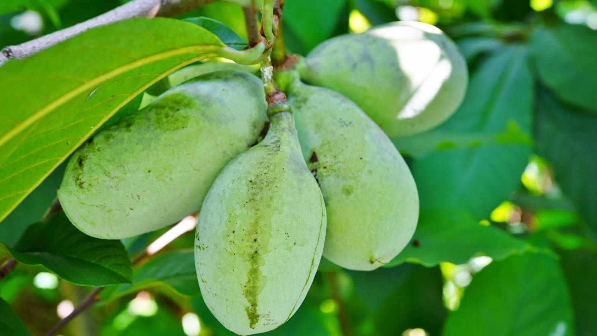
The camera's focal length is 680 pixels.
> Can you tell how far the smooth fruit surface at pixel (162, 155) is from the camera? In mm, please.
About 279 mm
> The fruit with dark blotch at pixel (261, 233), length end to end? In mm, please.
About 89 mm
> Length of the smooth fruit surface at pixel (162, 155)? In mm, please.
About 97 mm
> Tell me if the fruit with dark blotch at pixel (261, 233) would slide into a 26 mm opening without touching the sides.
Nope
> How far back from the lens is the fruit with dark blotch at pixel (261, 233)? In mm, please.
About 260 mm
